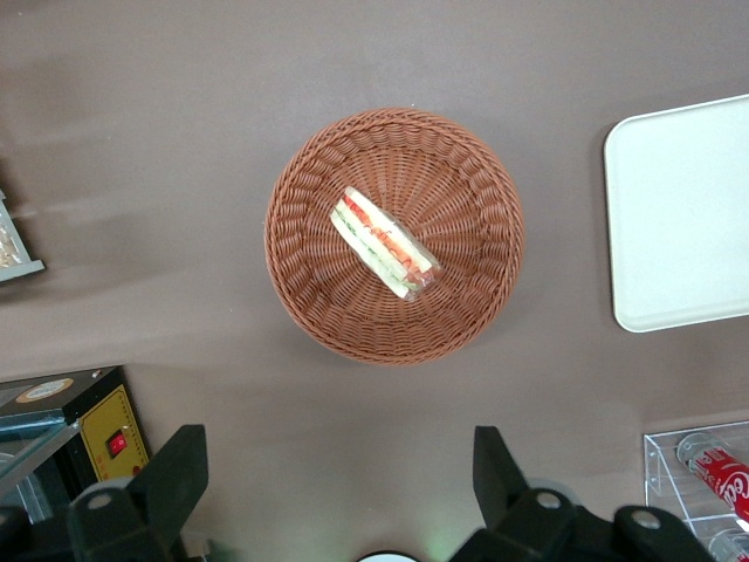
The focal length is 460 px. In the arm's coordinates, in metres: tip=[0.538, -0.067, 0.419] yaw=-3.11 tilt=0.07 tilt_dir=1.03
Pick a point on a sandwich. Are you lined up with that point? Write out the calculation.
Sandwich: at (384, 241)
Going straight down, the gripper lands at: (375, 269)
Error right in the picture ~ 0.009 m
Error up in the picture ~ 0.028 m
Picture right, in the arm's axes = (cos(yaw), sin(yaw)) = (cos(-3.11), sin(-3.11)) = (-1.000, -0.032)
Picture up, in the arm's axes = (-sin(yaw), cos(yaw)) = (0.032, -1.000)
Move = error right * picture right + error up * picture up = 0.009 * (-1.000, -0.032) + 0.028 * (0.032, -1.000) = (-0.008, -0.028) m
Target = tip + move = (0.538, -0.067) + (-0.008, -0.028) = (0.530, -0.095) m
Distance to move = sqrt((-0.008)**2 + (-0.028)**2) = 0.029 m
Lined up (within 0.02 m)? 0.029 >= 0.02, so no
